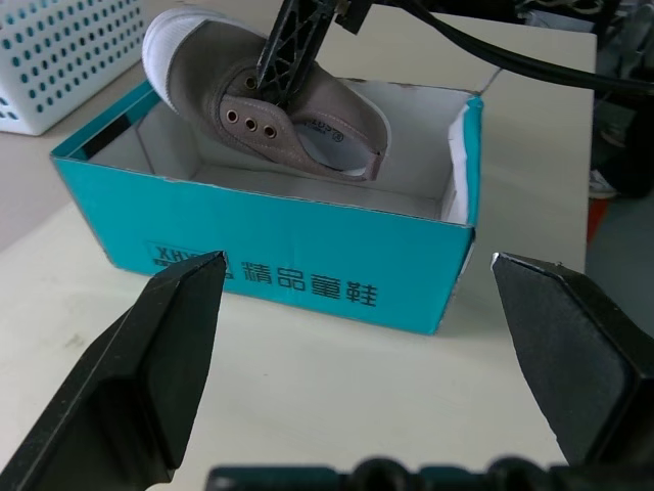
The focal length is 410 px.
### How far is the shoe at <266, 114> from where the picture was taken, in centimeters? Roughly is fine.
19

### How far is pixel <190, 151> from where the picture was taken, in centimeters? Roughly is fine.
28

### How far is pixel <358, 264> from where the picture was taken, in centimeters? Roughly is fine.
18

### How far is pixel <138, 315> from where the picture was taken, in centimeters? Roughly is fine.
7

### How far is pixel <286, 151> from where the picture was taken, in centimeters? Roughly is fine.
20

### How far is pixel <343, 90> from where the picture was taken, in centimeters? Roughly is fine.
19

